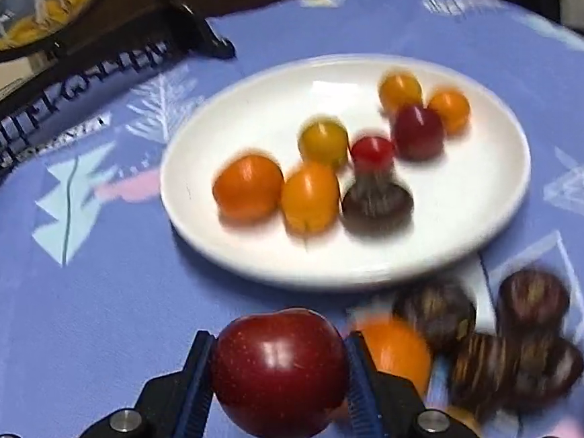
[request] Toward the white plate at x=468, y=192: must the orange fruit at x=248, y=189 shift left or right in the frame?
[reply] right
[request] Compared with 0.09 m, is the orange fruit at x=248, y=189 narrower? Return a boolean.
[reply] True
